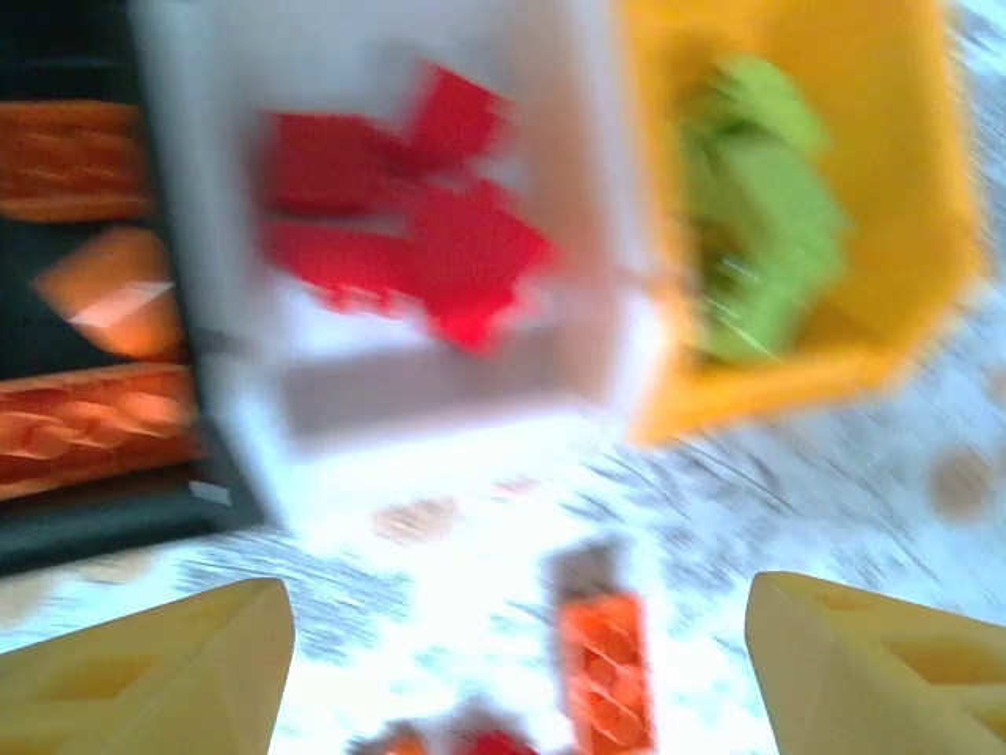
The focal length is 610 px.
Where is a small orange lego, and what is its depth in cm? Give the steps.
Location: (602, 628)
Endpoints: (568, 679), (645, 671)
Apparent size = sqrt((645 - 568)^2 + (679 - 671)^2) = 77 px
Physical size ≈ 3.0 cm
Depth = focal length * physical size / apparent size = 610 * 3.0 / 77 = 23.8 cm
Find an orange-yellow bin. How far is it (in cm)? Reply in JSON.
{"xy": [871, 63], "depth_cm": 21.8}
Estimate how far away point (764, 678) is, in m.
0.089
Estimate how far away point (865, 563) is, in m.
0.282
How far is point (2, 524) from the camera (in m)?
0.168
